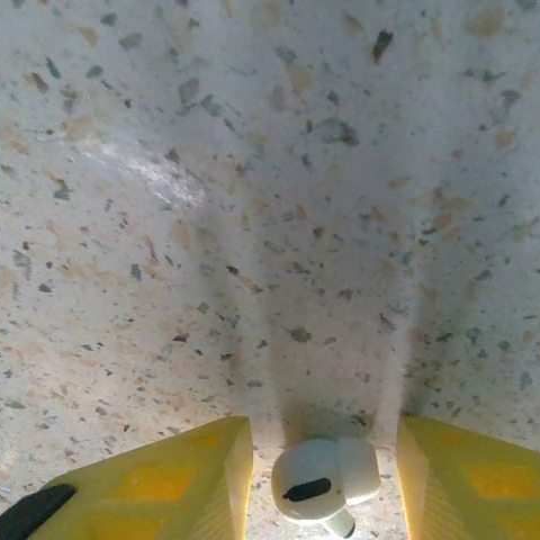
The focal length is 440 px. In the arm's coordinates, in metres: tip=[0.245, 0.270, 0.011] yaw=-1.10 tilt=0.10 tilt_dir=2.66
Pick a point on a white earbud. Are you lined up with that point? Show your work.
White earbud: pixel (322, 475)
Going straight down, the gripper lands at: (324, 438)
Gap right in the image ≈ 0.000 m
Gap up in the image ≈ -0.001 m
Image right, in the arm's axes = (cos(yaw), sin(yaw)) = (cos(-1.10), sin(-1.10)) = (0.454, -0.891)
Image up, in the arm's axes = (-sin(yaw), cos(yaw)) = (0.891, 0.454)
Move = gap right * image right + gap up * image up = 0.000 * (0.454, -0.891) + (-0.001) * (0.891, 0.454) = (-0.001, 0.000) m
New position = tip + move = (0.245, 0.270) + (-0.001, 0.000) = (0.244, 0.270) m
Length of the move = sqrt((-0.001)^2 + 0.000^2) = 0.001 m
Lined up (within 0.02 m)? 0.001 < 0.02, so yes
